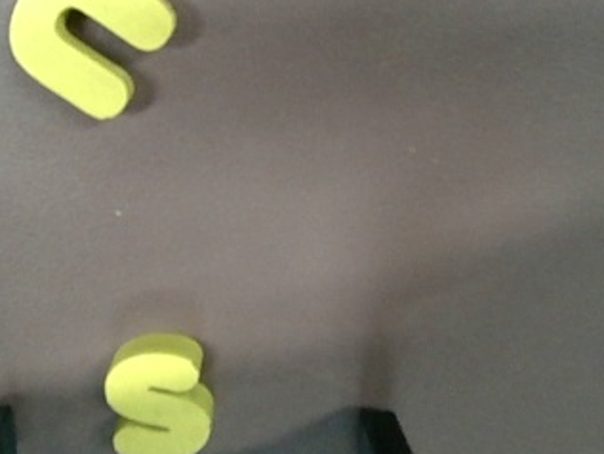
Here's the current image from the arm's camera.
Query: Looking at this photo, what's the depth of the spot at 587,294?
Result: approximately 150 millimetres
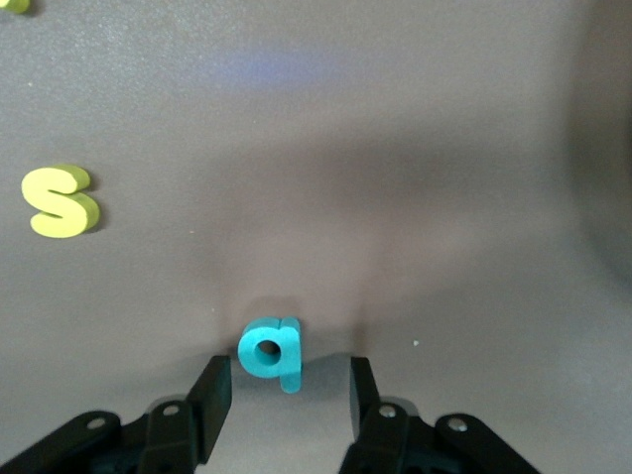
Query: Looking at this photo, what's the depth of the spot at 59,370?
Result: approximately 160 millimetres
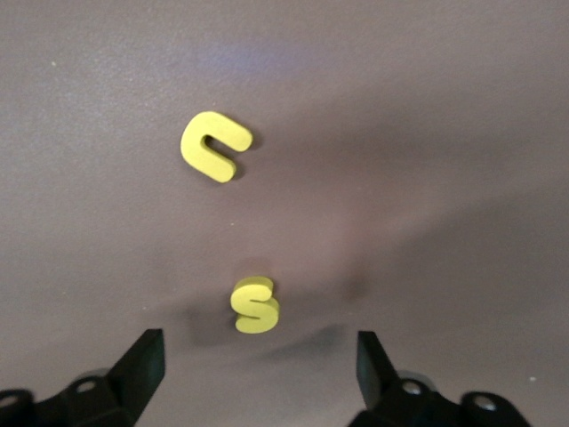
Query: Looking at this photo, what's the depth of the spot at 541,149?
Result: approximately 140 millimetres
